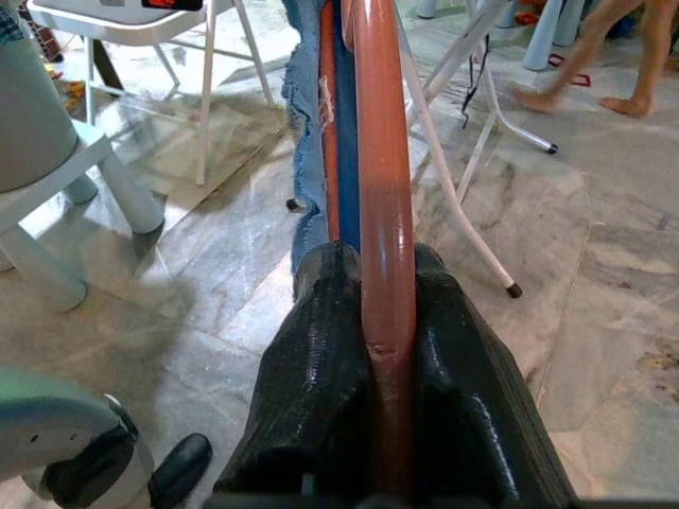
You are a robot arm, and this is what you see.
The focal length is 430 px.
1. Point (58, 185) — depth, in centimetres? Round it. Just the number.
88
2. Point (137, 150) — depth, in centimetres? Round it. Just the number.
133
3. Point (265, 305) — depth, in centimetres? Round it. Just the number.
98
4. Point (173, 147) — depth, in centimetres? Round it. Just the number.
133
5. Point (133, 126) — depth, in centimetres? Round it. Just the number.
140
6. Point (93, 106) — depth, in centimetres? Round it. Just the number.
130
